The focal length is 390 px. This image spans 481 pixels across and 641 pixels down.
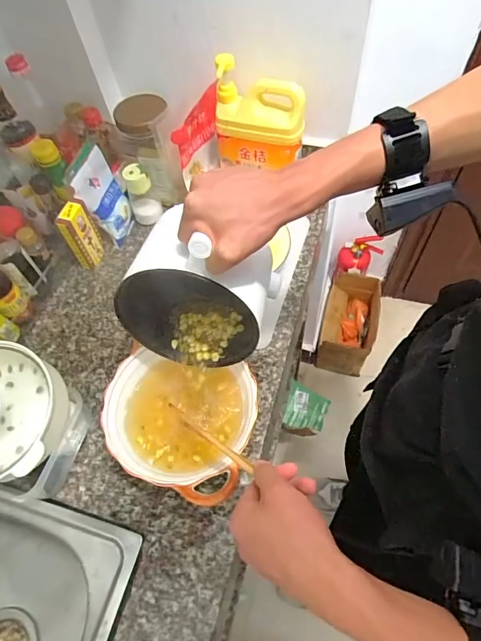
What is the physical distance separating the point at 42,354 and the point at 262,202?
488 millimetres

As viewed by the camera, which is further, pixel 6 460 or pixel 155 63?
pixel 155 63

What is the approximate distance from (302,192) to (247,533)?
282 millimetres

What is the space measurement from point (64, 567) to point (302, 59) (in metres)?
0.883

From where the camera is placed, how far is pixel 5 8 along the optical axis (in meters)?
0.602

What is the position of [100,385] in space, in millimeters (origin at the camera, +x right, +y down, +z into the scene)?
(-217, 101, 610)

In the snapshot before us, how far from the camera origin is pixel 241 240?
0.343 m

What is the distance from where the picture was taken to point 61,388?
523mm

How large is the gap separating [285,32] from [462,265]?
1.155 m

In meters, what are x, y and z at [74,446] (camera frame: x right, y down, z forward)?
(-0.234, 0.177, 0.555)

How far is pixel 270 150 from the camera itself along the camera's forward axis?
65.5cm

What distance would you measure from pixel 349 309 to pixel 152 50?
3.450 ft

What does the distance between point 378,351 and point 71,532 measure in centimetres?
130.8

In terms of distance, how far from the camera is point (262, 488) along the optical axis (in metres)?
0.333

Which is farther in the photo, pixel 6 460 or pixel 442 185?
pixel 6 460

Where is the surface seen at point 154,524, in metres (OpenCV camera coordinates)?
(-0.112, 0.263, 0.508)

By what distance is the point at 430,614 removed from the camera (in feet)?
0.845

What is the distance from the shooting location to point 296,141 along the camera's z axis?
632 mm

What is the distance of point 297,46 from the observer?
61.5 centimetres

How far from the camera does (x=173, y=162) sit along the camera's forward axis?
697 millimetres

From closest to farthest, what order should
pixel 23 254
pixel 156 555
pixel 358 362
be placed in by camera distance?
pixel 156 555 < pixel 23 254 < pixel 358 362

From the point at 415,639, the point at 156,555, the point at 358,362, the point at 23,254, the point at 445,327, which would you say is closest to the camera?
the point at 415,639

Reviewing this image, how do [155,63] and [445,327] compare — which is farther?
[155,63]
